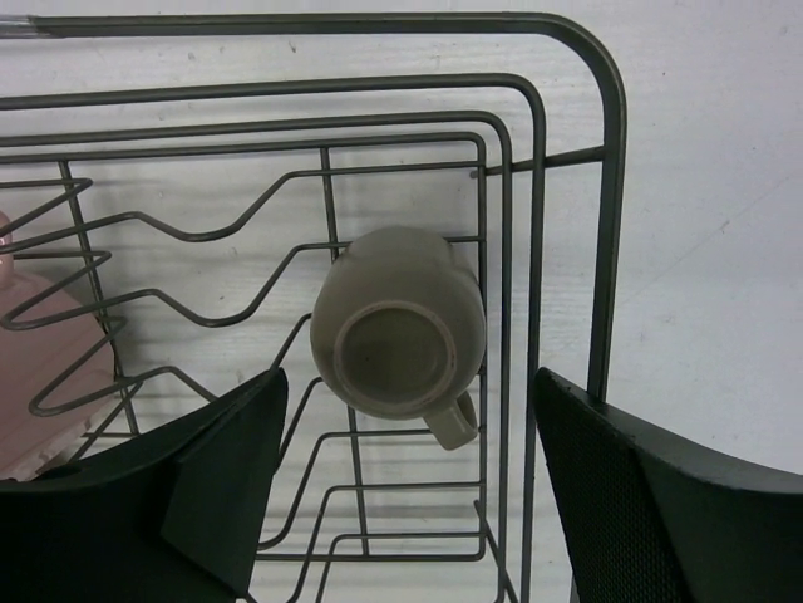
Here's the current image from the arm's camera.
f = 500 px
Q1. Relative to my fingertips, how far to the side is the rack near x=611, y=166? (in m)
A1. right: 0.05 metres

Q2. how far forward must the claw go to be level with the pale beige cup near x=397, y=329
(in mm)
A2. 15 millimetres

